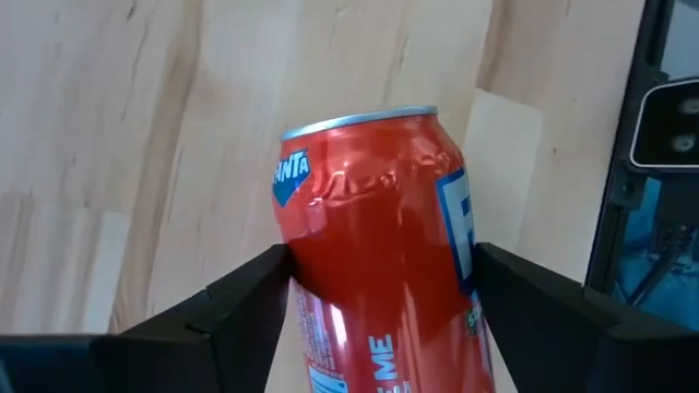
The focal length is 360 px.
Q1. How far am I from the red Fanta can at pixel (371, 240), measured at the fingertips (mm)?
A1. 25 mm

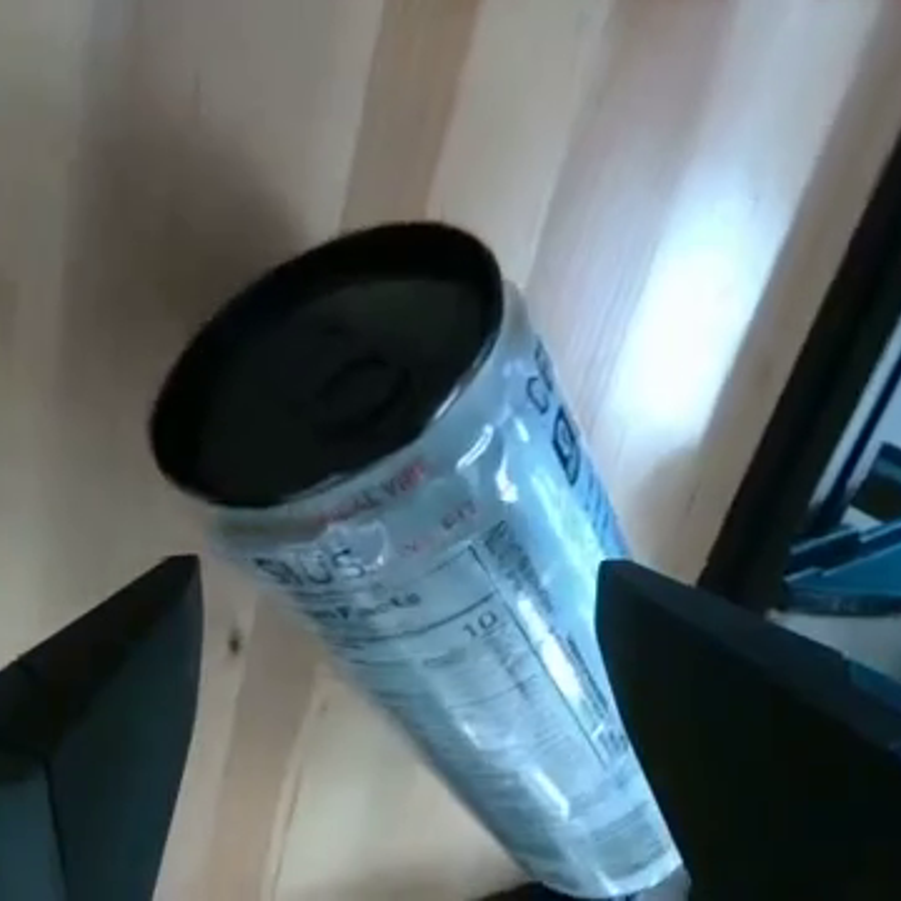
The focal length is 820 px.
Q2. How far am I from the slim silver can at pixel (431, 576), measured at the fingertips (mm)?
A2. 10 mm

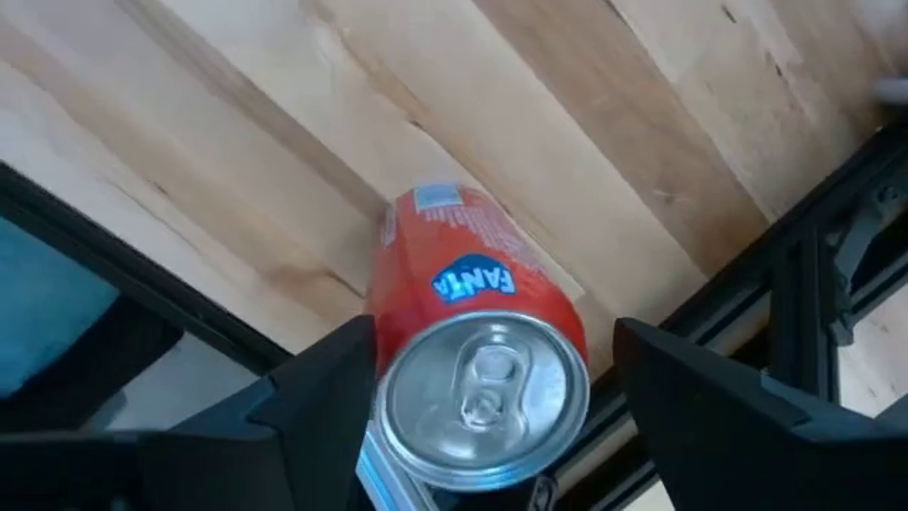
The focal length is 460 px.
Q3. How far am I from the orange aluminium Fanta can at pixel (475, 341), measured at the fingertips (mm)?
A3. 8 mm

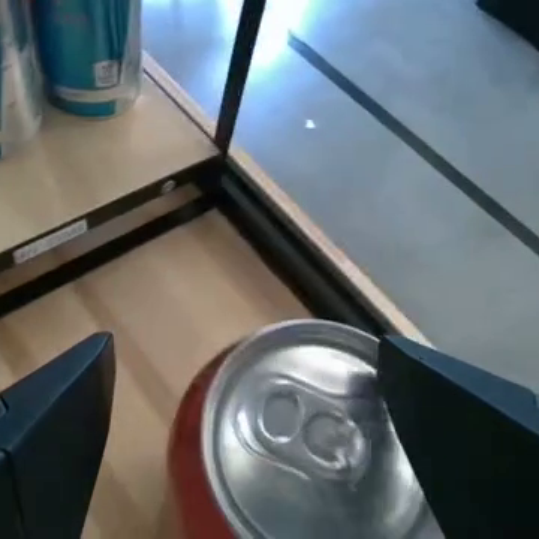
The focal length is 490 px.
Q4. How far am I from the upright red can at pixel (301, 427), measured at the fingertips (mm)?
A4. 21 mm

